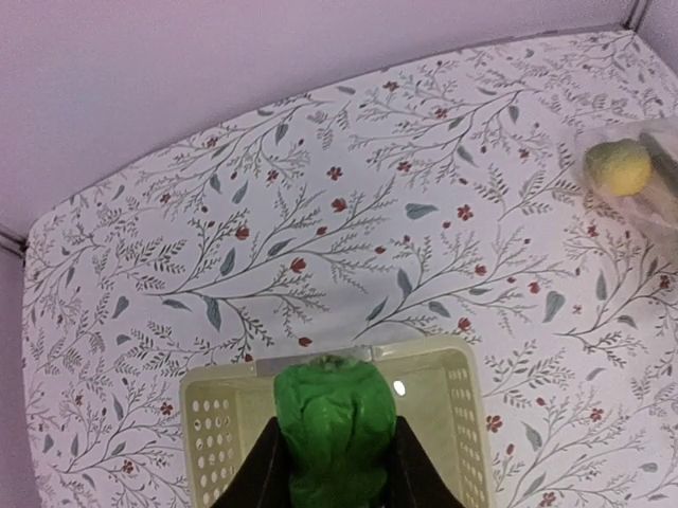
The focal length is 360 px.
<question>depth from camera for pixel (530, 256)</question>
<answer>31.3 cm</answer>
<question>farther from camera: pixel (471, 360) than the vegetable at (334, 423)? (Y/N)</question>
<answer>Y</answer>
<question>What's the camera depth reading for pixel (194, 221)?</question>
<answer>39.1 cm</answer>
